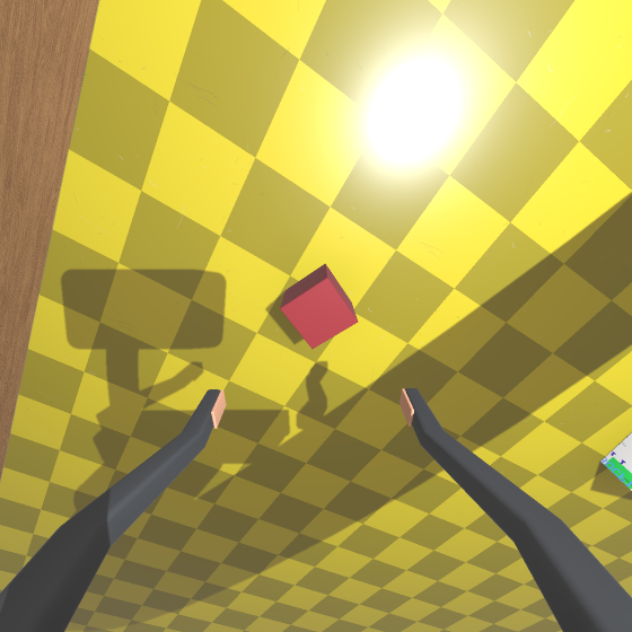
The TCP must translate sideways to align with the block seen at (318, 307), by four millimetres right.
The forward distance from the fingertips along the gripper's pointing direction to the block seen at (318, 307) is sixty-three millimetres.
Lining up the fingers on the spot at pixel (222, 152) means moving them fifty-seven millimetres left and one hundred ten millimetres up.
